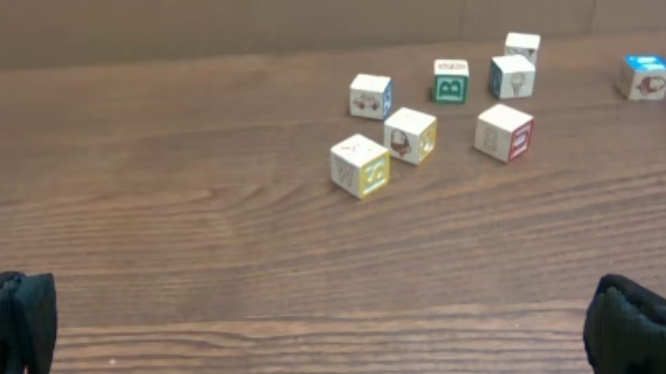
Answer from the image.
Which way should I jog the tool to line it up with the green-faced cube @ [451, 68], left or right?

right

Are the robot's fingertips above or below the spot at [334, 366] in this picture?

above

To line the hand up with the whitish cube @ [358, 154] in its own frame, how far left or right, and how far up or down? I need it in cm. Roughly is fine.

right: 4 cm, then down: 12 cm

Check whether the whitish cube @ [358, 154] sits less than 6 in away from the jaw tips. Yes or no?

no

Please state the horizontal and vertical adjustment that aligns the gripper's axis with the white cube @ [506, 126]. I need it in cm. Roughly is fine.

right: 15 cm, then down: 11 cm

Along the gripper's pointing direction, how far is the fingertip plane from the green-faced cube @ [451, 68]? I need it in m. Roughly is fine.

about 0.39 m

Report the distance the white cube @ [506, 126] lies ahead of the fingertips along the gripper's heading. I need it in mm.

about 286 mm

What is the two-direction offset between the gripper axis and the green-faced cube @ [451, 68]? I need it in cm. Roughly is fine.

right: 14 cm, then down: 11 cm

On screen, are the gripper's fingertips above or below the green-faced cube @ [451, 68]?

below

